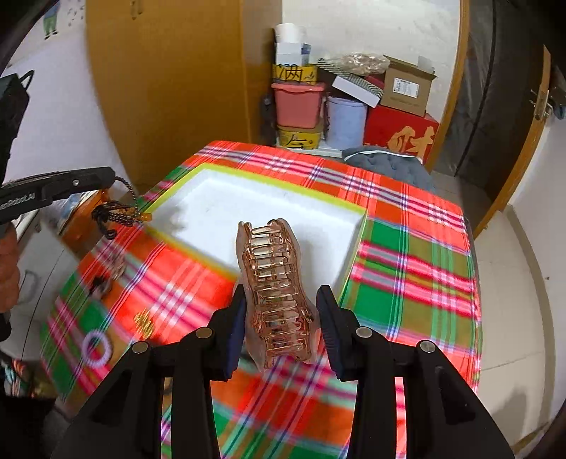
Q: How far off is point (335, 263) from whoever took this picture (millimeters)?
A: ~256 mm.
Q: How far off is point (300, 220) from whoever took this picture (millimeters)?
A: ~299 mm.
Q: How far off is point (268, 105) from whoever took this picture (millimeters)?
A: ~775 mm.
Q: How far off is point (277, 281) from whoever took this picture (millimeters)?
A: ~112 mm.
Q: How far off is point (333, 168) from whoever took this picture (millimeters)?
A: ~385 mm.
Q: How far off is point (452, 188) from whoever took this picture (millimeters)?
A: ~1239 mm.
